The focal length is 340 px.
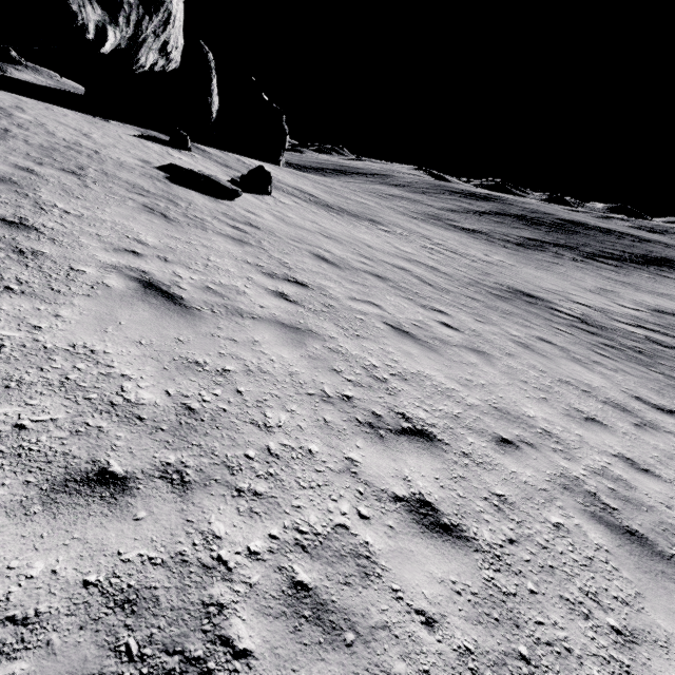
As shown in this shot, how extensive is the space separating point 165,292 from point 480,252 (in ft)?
85.6

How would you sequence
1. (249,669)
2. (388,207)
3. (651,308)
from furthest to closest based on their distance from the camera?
1. (388,207)
2. (651,308)
3. (249,669)

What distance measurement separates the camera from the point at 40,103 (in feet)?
50.3

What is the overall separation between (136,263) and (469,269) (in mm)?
17516

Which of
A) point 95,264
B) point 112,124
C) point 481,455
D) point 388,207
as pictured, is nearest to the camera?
point 481,455

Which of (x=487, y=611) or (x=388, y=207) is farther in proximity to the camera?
(x=388, y=207)

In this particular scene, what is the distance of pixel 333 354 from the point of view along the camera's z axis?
4.58m

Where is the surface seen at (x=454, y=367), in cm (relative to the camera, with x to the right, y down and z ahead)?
(201, 52, 581)

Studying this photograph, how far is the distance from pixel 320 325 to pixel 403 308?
3.29 metres

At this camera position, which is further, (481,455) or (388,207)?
(388,207)

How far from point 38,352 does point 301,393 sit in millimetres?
2243

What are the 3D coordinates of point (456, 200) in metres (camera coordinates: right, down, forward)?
(19.49, -22.43, 55.44)

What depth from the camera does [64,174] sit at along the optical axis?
24.1 feet

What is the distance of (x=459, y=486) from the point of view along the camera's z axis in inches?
124

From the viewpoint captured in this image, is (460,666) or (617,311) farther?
(617,311)

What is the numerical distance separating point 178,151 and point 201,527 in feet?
71.3

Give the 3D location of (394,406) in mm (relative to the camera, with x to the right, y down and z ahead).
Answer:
(680, 818, 3994)

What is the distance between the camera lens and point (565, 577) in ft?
8.77

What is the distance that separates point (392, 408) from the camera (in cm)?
394

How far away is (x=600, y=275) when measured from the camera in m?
28.4

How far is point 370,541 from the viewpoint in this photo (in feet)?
7.64

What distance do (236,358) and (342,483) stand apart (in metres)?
1.78

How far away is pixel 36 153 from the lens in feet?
26.2
